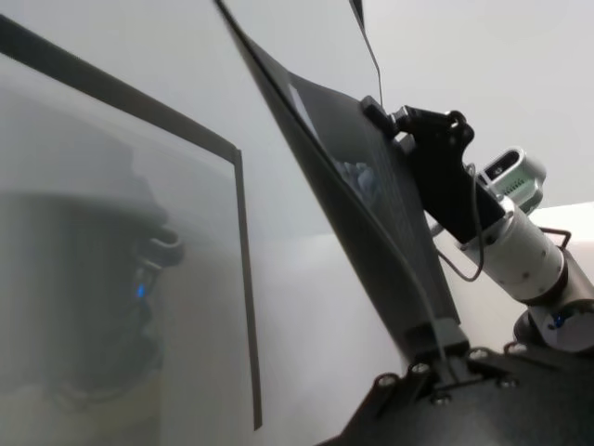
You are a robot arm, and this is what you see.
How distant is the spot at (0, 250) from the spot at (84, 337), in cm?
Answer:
around 6.2 centimeters
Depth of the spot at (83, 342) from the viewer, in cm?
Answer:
around 28.0 centimeters
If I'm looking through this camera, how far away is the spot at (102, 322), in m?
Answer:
around 0.294 meters
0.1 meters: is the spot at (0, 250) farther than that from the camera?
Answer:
yes
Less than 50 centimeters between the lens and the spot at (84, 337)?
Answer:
yes
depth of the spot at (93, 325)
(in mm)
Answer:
around 288 millimeters
